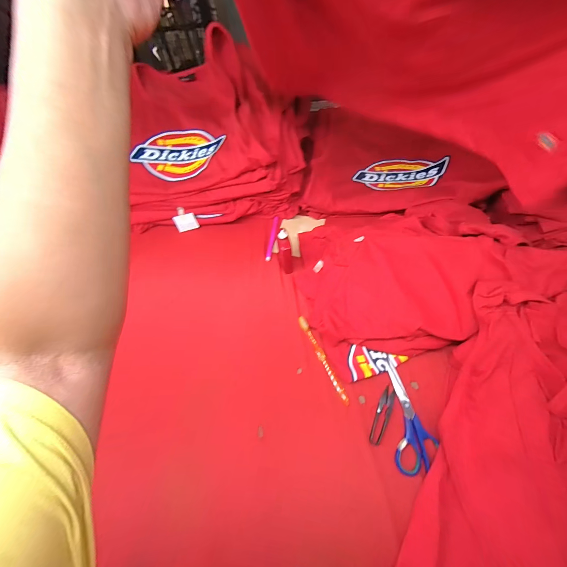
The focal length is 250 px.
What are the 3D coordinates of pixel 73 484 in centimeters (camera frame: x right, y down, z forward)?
(-11.8, 11.3, 13.8)

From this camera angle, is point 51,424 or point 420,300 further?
point 420,300

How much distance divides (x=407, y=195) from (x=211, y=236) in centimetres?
49.7

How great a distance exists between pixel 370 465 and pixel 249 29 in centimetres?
61.1

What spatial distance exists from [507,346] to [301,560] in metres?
0.431

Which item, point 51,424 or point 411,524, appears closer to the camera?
point 51,424

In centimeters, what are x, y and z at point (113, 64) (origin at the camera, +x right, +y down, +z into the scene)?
(-10.7, -13.9, 15.6)

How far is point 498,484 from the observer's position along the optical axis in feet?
1.118

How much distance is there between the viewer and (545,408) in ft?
1.126

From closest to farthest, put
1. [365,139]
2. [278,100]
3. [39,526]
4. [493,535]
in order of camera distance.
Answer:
1. [39,526]
2. [493,535]
3. [278,100]
4. [365,139]

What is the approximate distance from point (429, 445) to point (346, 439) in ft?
0.425

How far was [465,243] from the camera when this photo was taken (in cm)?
42.9

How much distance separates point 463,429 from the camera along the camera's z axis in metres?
0.382

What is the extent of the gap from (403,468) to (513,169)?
1.596 ft

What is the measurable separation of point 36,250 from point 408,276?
46.6 centimetres

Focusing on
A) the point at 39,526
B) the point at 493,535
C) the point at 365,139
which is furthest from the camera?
the point at 365,139

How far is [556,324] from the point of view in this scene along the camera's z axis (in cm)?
36.3

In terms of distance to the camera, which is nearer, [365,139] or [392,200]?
[392,200]

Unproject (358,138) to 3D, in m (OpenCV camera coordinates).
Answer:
(0.202, -0.389, 0.661)

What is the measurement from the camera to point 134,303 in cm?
39.3

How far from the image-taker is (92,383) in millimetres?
172

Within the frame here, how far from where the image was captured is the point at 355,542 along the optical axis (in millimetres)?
352

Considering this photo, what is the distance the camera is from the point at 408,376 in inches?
17.86
